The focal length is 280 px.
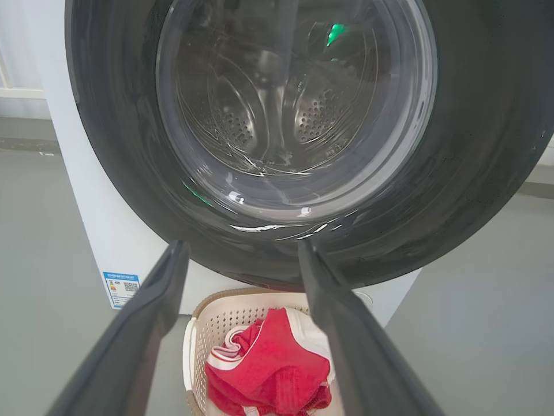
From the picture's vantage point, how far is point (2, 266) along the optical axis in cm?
64.1

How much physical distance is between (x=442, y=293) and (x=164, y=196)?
75.2 cm

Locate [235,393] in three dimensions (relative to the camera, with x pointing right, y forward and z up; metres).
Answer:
(-0.063, 0.428, -0.281)

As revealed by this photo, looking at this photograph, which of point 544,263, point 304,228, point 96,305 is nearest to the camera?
point 304,228

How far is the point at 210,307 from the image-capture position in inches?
19.78

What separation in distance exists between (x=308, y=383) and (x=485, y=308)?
592mm

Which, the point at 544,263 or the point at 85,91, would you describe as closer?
the point at 85,91

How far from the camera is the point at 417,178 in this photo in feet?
1.258

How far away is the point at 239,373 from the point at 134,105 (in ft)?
1.340

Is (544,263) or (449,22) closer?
(449,22)

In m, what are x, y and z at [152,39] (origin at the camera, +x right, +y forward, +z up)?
(-0.143, 0.305, 0.195)

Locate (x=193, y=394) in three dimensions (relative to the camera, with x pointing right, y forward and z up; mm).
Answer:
(-109, 362, -245)

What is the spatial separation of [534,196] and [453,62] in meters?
1.386

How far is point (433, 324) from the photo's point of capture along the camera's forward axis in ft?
2.298

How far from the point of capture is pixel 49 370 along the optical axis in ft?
1.560

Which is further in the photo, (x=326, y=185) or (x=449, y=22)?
(x=326, y=185)

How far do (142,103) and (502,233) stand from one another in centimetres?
121.8

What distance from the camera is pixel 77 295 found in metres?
0.613

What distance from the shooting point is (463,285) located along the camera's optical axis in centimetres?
82.8

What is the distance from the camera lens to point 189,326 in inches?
17.66

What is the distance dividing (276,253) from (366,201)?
0.498 ft

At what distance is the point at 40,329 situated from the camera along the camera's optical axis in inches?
20.96

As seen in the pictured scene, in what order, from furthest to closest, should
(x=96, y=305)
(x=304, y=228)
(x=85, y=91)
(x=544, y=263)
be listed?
(x=544, y=263) → (x=96, y=305) → (x=304, y=228) → (x=85, y=91)
